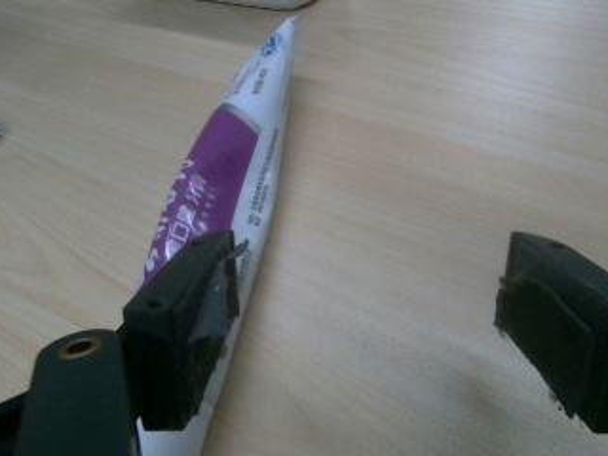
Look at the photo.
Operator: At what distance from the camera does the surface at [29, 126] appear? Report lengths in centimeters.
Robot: 24.4 cm.
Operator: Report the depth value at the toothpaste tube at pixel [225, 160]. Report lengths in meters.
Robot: 0.159 m.
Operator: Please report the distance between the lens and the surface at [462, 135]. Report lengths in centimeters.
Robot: 17.7 cm.
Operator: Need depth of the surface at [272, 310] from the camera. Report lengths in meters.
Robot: 0.149 m.
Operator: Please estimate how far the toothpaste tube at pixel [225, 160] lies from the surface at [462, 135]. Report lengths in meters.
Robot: 0.102 m.
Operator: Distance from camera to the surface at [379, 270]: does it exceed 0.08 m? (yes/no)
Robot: Yes.
